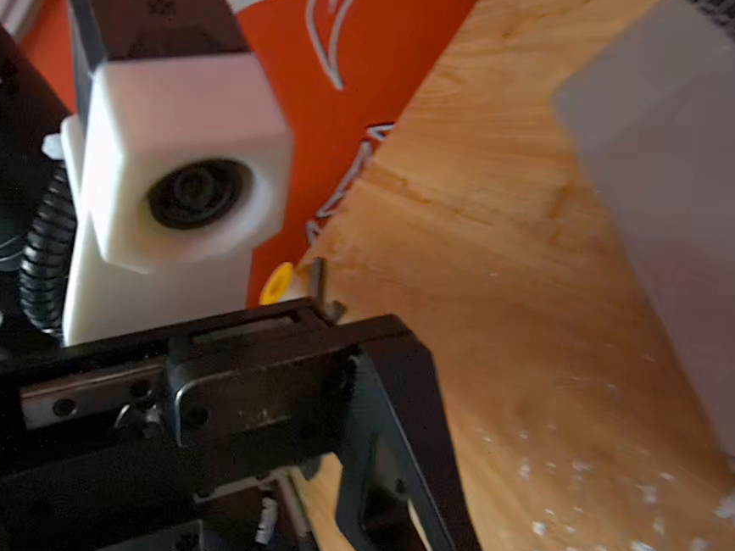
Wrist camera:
Prompt: Could you estimate how much farther point (x=575, y=35) is from the camera than point (x=522, y=303), in metres? Reply in plain English.
Response: Relative to the camera, point (x=575, y=35) is deeper than point (x=522, y=303) by 0.122 m.

Prompt: camera to point (x=192, y=12) distance pls
(Unit: metres) Reply in plain English.
Response: Point (x=192, y=12) appears at a camera distance of 0.098 m.

Prompt: Point (x=506, y=485) and point (x=581, y=188): which one is nearer to the camera? Reply in plain English.
Response: In the comparison between point (x=506, y=485) and point (x=581, y=188), the closer to the camera is point (x=506, y=485).

